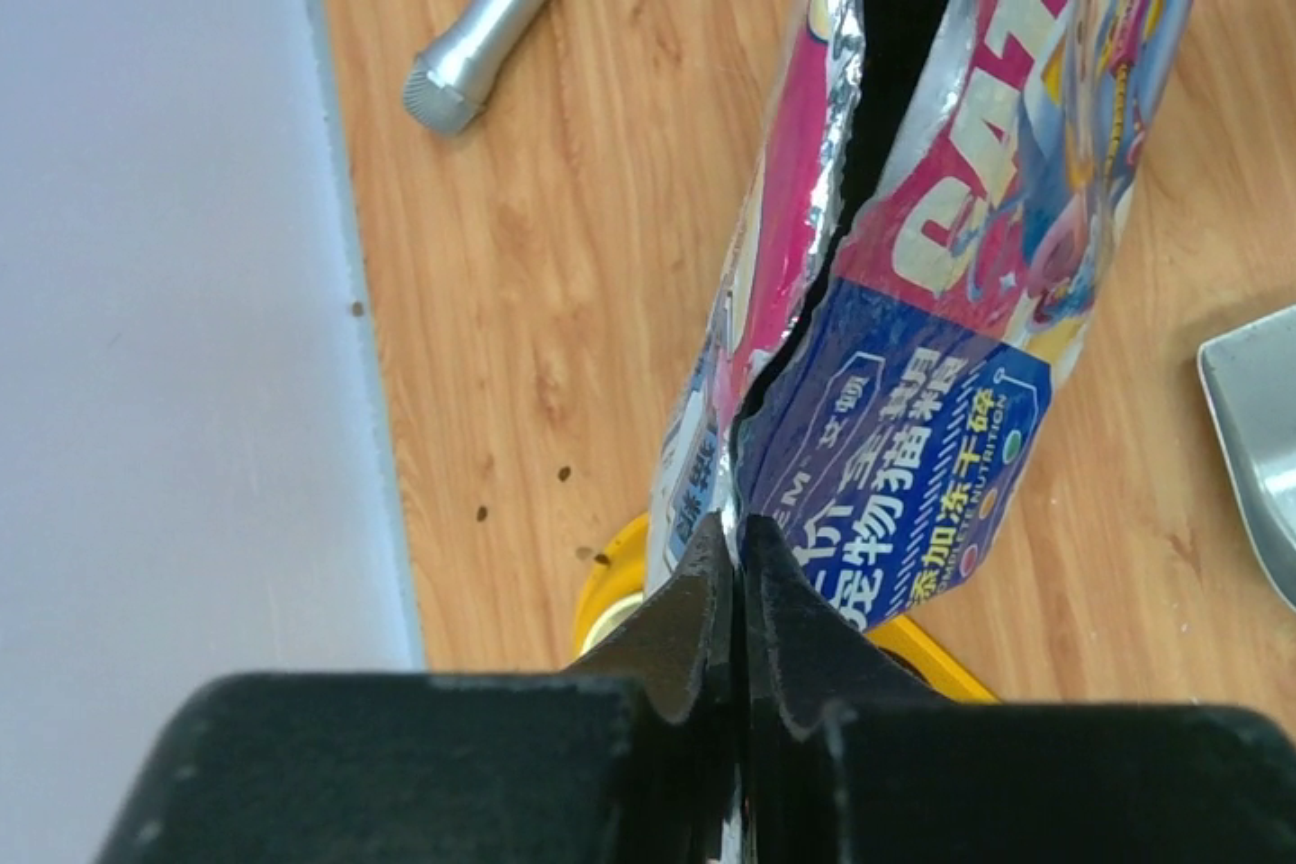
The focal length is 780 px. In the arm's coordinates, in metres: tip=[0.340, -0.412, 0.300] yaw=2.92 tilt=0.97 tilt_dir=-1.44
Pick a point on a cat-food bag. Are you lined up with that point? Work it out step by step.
Cat-food bag: pixel (938, 202)
Where the gripper would land if lowered straight down: (813, 514)
Gap right in the image ≈ 0.033 m
Gap up in the image ≈ 0.064 m
Image right, in the arm's axes = (cos(yaw), sin(yaw)) = (cos(2.92), sin(2.92)) = (-0.976, 0.220)
Image up, in the arm's axes = (-sin(yaw), cos(yaw)) = (-0.220, -0.976)
Move = gap right × image right + gap up × image up = 0.033 × (-0.976, 0.220) + 0.064 × (-0.220, -0.976) = (-0.046, -0.055) m
Target = tip + move = (0.340, -0.412) + (-0.046, -0.055) = (0.294, -0.467) m
Distance to move = √((-0.046)² + (-0.055)²) = 0.072 m
Lined up (within 0.02 m)? 0.072 ≥ 0.02, so no
